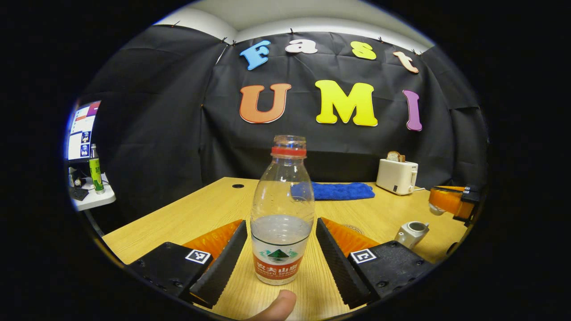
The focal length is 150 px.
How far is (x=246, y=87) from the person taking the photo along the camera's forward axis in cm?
72.6

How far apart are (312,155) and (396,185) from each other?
0.440 meters

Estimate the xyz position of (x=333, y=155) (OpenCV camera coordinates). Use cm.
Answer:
(23.9, -3.7, 66.8)

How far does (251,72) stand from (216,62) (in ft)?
1.155

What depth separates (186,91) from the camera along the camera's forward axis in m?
0.556

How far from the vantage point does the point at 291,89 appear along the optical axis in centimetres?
70.4

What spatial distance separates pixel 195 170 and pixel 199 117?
335 mm

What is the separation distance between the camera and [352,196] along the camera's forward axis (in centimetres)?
45.6

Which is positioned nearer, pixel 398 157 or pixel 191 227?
pixel 191 227

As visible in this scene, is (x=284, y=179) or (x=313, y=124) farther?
(x=313, y=124)

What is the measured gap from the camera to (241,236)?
0.118m

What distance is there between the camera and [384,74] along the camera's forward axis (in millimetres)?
576

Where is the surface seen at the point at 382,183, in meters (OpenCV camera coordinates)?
(0.482, 0.123, 0.572)

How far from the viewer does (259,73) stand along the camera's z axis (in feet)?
2.403

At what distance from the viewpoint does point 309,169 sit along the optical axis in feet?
2.278

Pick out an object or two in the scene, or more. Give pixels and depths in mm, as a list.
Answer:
- table [204, 214]: 297 mm

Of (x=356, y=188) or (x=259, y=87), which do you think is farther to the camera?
(x=259, y=87)

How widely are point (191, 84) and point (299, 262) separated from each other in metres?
0.962
